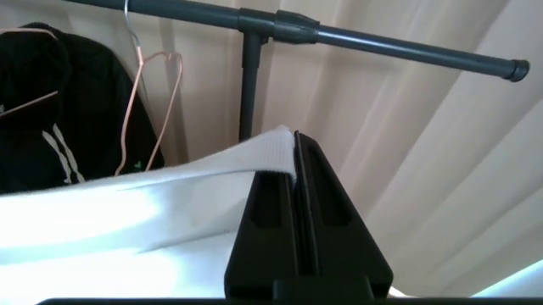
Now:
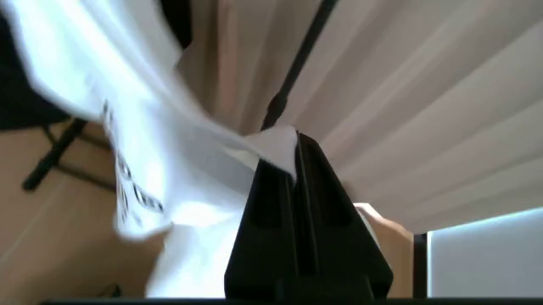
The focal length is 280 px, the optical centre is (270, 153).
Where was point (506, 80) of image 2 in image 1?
[448, 140]
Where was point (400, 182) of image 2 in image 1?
[403, 252]
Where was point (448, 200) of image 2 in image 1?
[460, 260]
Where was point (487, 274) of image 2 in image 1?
out of view
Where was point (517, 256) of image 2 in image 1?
out of view
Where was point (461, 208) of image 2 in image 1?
[479, 266]
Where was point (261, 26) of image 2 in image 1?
[222, 140]
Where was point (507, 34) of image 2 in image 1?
[427, 105]
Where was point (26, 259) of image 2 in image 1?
out of view
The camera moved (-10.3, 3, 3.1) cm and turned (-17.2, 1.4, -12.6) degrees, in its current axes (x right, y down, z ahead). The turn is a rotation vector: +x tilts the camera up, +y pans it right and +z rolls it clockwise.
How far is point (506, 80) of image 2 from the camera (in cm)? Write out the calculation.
Match in image 1: (448, 140)
Lens distortion: small
Corrected for the turn = (448, 140) rotated by (17.2, -1.4, 12.6) degrees = (453, 94)
Shift in x = 453 - 506 = -53 px
Pixels from centre = 453 - 270 = 183 px
Depth = (focal length * move right - pixels from centre * move ahead) / shift = (280 * (-10.3) - 183 * 3.1) / (-53) = (-2884 - 567.3) / (-53) = -3451.3 / (-53) = 65.1 cm
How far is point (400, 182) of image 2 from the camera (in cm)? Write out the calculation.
Match in image 1: (403, 252)
Lens distortion: small
Corrected for the turn = (403, 252) rotated by (17.2, -1.4, 12.6) degrees = (372, 188)
Shift in x = 372 - 400 = -28 px
Pixels from centre = 372 - 270 = 102 px
Depth = (focal length * move right - pixels from centre * move ahead) / shift = (280 * (-10.3) - 102 * 3.1) / (-28) = (-2884 - 316.2) / (-28) = -3200.2 / (-28) = 114.3 cm
